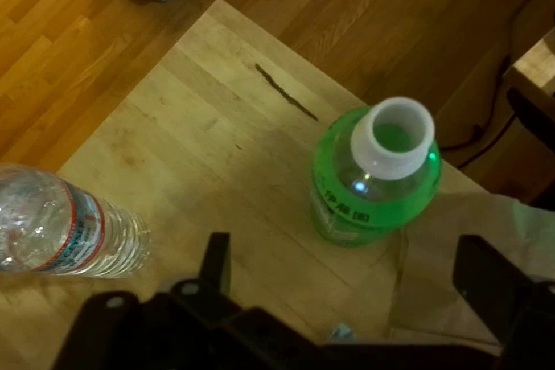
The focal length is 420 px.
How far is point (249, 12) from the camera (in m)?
1.440
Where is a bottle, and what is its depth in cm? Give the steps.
Location: (17, 222)
Edges: (25, 271), (30, 167)
Apparent size = sqrt((30 - 25)^2 + (271 - 167)^2) = 104 px
Actual size ≈ 5.7 cm
Distance = focal length * actual size / apparent size = 420 * 5.7 / 104 = 23.0 cm
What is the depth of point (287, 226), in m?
0.362
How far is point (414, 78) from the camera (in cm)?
134.9
